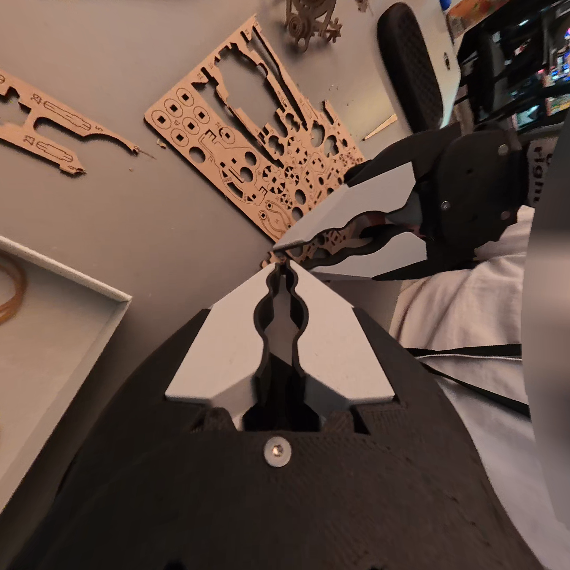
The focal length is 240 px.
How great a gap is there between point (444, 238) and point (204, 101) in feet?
0.602

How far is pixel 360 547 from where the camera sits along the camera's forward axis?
3.9 cm

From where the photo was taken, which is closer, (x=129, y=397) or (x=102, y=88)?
(x=129, y=397)

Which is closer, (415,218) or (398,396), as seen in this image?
(398,396)

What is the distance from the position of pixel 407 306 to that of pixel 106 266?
0.395 meters

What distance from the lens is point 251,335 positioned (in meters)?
0.083

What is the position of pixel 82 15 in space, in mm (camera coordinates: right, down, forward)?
(-103, -137, 121)

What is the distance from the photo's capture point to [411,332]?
1.162ft

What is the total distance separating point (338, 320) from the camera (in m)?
0.090

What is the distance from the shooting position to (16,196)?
0.103 meters

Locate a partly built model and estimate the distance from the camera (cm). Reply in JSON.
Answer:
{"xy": [311, 21], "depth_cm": 20.2}

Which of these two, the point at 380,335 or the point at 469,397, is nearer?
the point at 380,335

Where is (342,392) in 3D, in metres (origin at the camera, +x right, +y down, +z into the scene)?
(0.016, 0.029, 0.065)

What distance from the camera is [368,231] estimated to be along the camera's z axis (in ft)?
0.636

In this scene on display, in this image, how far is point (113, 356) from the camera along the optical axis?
0.122m

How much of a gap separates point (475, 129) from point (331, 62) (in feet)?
0.594

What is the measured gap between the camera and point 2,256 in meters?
0.098

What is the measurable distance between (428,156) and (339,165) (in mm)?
111
